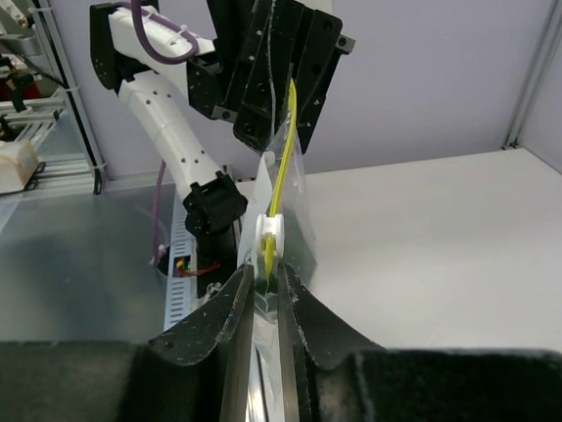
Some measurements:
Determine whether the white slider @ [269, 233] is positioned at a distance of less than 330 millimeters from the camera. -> yes
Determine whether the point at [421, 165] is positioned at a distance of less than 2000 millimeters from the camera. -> yes
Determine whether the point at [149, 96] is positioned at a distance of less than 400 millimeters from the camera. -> no
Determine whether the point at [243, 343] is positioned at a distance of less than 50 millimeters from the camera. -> no
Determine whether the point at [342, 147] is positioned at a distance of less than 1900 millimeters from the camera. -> yes
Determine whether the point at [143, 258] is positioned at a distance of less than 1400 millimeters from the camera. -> yes
